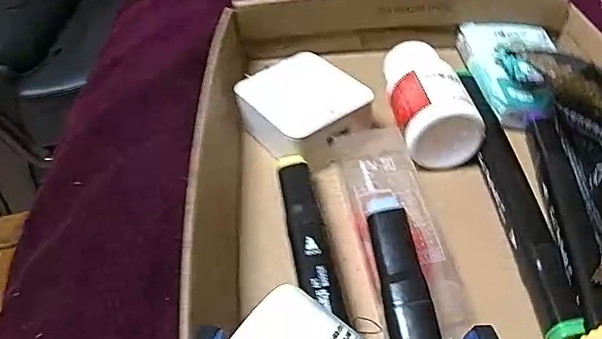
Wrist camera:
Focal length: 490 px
If the camera were pointing due south, would the white cube charger be east or west of the red-labelled bottle @ [430, 112]?
East

If the gripper drifted off the red-labelled bottle @ [430, 112] and ended up over the white cube charger, which way did it drift, right or left?
Left

